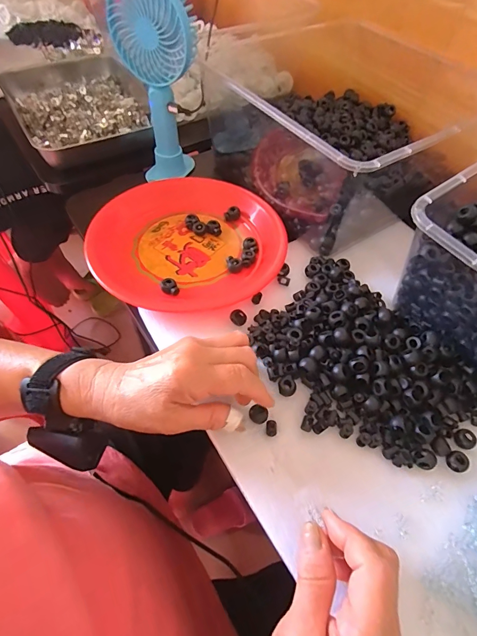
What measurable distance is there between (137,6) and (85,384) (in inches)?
15.46

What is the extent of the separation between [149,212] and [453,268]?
36.3 centimetres

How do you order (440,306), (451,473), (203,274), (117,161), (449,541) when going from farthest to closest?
(117,161) → (203,274) → (440,306) → (451,473) → (449,541)

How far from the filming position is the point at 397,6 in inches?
20.06

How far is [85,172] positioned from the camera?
21.08 inches

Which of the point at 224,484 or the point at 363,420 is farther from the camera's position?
the point at 224,484

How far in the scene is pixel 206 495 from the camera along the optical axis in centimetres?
96.6

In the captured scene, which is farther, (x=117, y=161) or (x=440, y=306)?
(x=117, y=161)

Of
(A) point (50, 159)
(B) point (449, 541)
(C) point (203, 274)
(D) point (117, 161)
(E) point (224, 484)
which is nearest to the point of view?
(B) point (449, 541)

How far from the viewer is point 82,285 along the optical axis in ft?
4.175

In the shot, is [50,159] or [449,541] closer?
[449,541]

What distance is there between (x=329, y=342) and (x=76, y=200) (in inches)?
15.23

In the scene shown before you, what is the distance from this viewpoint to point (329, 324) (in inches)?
14.47

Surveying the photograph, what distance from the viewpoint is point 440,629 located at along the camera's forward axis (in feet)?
0.841

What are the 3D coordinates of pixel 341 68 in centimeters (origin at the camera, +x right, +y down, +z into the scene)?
(17.8, -43.1, 62.7)

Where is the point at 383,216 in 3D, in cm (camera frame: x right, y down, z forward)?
(17.9, -12.6, 45.0)

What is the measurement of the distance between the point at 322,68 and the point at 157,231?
1.473 feet

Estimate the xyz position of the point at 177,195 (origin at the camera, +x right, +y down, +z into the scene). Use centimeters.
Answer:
(-8.2, -16.5, 49.1)

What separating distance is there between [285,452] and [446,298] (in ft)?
0.668

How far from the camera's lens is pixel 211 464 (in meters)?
1.004

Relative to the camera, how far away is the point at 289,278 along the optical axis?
426mm

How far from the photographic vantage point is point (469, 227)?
0.354 metres
